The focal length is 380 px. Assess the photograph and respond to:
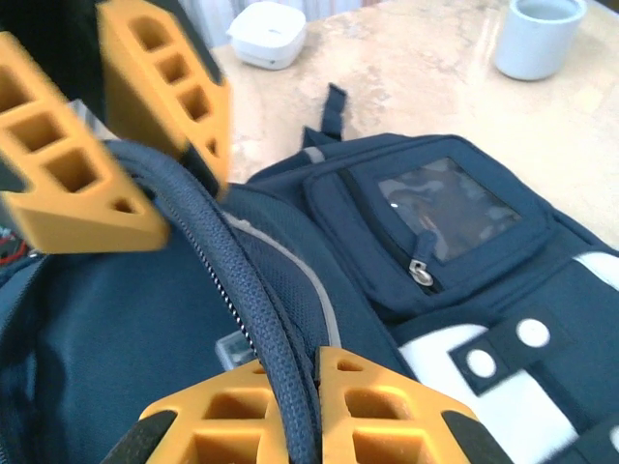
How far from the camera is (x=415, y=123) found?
1.431 feet

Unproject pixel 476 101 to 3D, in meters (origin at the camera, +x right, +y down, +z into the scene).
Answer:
(0.199, -0.152, 0.446)

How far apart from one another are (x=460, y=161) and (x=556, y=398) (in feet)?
0.599

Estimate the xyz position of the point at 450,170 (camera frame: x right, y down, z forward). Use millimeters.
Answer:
(114, -47, 303)

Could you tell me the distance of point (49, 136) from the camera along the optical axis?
0.317 ft

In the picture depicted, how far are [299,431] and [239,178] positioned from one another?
1.236 ft

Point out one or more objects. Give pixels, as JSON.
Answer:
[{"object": "clear window", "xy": [445, 207]}]

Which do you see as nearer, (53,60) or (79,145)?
(79,145)

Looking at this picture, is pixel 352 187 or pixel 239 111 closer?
pixel 352 187

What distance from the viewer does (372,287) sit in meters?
0.235

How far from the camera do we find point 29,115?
8.9cm

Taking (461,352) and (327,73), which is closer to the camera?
(461,352)

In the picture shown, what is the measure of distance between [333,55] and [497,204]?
1.172ft

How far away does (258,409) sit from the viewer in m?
0.073

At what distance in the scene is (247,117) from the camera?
474mm

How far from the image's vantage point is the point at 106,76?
126 millimetres

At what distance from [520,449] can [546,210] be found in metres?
0.155

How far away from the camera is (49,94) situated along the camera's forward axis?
93 millimetres
